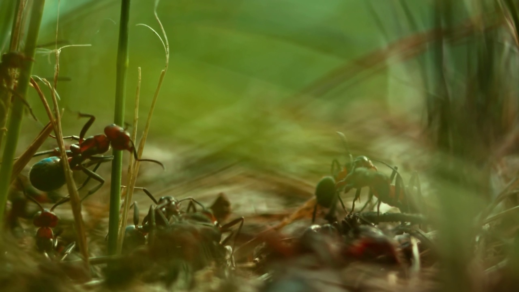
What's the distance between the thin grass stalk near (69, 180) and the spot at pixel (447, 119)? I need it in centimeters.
2.4 cm

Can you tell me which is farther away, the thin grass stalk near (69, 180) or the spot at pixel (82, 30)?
The spot at pixel (82, 30)

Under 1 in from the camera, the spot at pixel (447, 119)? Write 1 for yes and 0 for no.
0

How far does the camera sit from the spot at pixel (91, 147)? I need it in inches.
2.2 in

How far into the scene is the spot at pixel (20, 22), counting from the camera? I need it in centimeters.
4.8 cm

